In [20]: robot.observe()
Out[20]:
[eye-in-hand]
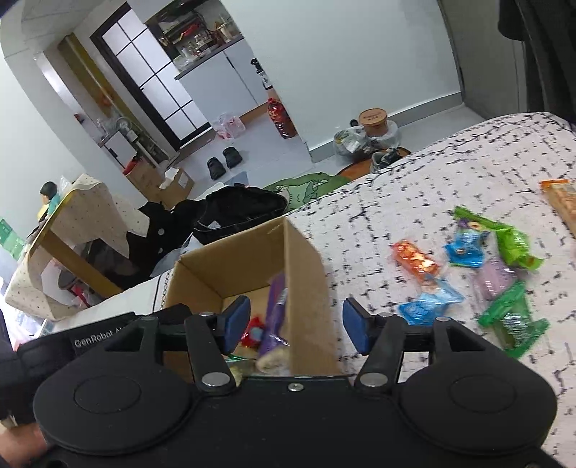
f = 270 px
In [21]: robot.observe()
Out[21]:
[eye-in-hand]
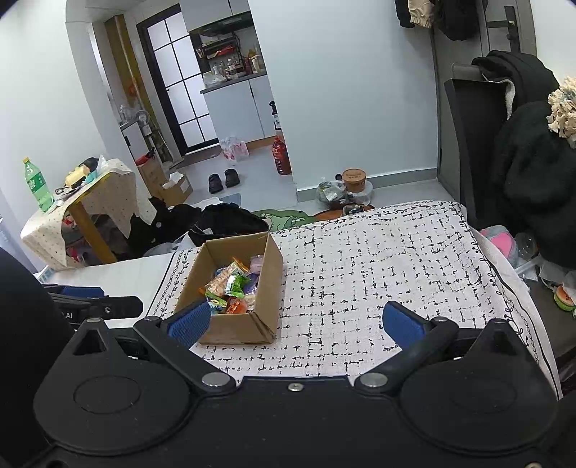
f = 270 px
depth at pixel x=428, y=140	140.6 cm
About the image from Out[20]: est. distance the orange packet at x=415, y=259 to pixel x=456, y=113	130.2 cm
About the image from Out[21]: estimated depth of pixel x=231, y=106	238.4 cm
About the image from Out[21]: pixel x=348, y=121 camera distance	138.6 cm
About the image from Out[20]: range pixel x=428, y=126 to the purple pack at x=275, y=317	128.7 cm
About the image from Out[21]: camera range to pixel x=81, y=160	134.7 cm
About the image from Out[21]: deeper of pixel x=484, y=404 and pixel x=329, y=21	pixel x=329, y=21
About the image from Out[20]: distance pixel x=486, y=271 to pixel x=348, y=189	23.9 cm
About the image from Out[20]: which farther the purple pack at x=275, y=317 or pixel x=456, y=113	pixel x=456, y=113
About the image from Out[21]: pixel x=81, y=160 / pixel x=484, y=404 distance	206.7 cm
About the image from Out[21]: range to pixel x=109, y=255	104.1 cm
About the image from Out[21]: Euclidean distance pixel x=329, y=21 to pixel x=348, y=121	58.6 cm
